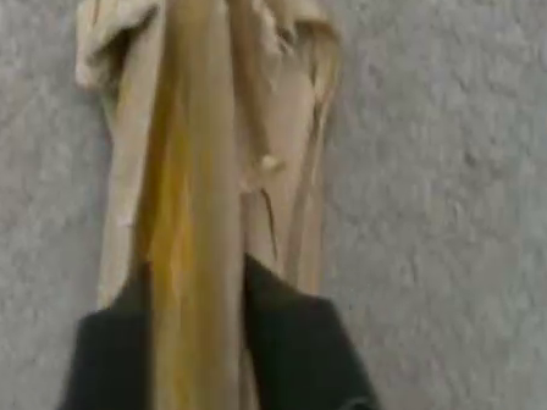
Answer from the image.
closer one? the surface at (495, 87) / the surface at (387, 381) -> surface at (387, 381)
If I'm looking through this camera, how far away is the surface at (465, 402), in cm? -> 17.0
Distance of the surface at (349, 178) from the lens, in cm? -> 18.7
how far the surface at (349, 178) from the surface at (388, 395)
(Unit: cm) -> 4.9
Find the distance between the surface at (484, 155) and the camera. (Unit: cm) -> 19.2
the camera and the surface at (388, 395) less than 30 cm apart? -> Yes.
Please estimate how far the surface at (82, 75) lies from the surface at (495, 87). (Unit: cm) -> 12.5
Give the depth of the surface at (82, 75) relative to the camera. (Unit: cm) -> 17.6
